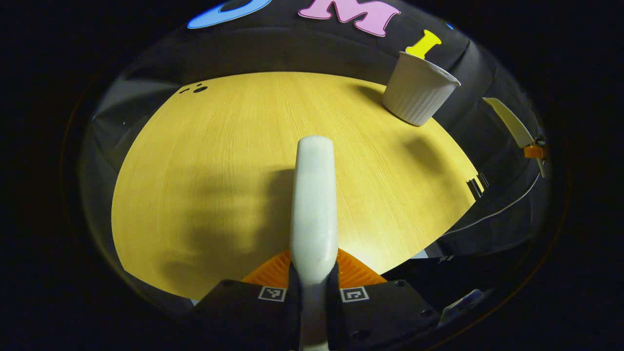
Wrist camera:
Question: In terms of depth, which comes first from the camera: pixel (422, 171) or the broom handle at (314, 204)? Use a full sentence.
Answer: Comparing how far pixel (422, 171) and the broom handle at (314, 204) are from the camera, the nearer is the broom handle at (314, 204).

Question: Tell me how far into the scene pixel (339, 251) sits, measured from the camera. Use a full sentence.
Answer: Looking through the camera, pixel (339, 251) is about 12.2 centimeters away.

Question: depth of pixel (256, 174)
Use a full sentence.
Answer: By my estimate, pixel (256, 174) is 20.5 centimeters from the camera.

